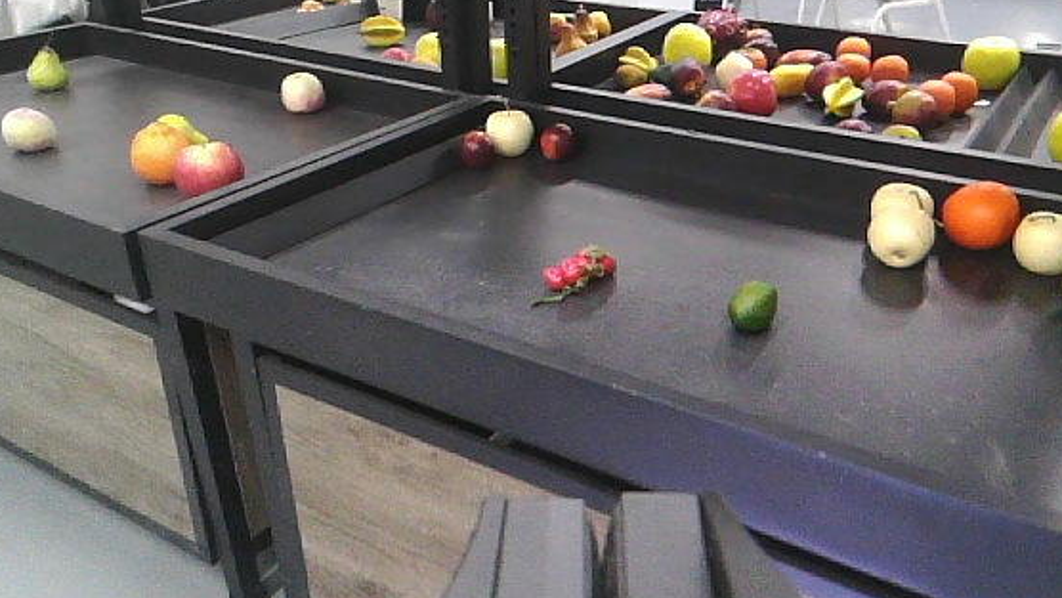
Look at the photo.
Operator: What's the actual width across the lime? Use centimetres.
Robot: Close to 5.4 centimetres.
Operator: Camera-to-lime range? Use centimetres.
Robot: Looks like 104.2 centimetres.
